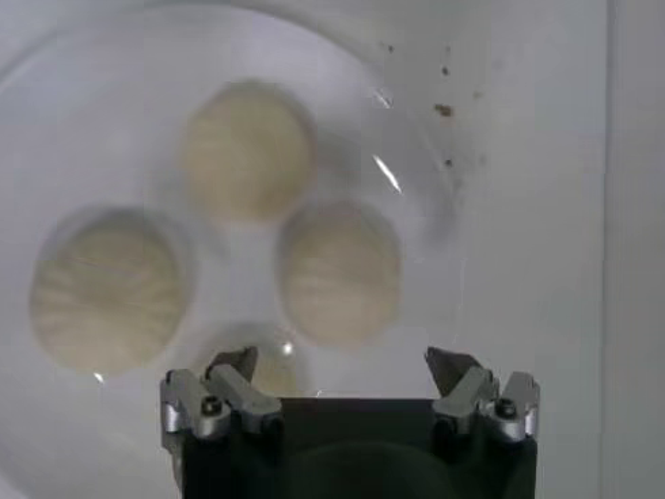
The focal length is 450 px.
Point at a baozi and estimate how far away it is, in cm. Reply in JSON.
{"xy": [338, 267], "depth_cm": 29.7}
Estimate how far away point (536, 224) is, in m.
0.328
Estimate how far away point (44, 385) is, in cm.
26.1
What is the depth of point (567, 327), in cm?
33.9
